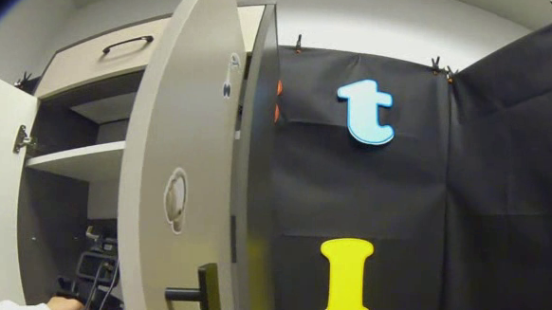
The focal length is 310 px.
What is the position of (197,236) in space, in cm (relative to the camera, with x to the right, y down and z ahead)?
(-7.5, 8.0, 26.9)

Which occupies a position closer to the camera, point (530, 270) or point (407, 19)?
point (530, 270)

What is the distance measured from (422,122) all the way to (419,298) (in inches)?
29.05

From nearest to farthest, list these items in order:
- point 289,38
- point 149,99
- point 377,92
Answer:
point 149,99 < point 377,92 < point 289,38

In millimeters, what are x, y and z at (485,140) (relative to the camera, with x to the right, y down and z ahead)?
(666, -92, 834)

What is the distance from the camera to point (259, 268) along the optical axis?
487mm

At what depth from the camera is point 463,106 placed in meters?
1.000

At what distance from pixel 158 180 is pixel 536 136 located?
2.877ft

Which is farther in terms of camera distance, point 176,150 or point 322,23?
point 322,23

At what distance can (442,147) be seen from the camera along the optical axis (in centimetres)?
101.5

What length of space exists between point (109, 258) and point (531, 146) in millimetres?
1191

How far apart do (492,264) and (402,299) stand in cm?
34.8

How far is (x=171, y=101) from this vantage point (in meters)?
0.215

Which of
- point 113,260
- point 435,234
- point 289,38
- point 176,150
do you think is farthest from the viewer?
point 289,38

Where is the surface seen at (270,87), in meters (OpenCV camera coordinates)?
(-0.018, -0.171, 0.673)

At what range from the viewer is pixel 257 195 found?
51.3cm

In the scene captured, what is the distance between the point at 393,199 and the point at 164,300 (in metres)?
0.911

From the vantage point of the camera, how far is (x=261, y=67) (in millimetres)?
508

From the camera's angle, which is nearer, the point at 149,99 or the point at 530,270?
the point at 149,99

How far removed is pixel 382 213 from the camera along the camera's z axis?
937 millimetres

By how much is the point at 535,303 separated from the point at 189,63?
0.871 m

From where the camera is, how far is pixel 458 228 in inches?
33.80

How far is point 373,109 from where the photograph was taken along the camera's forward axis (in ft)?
3.402
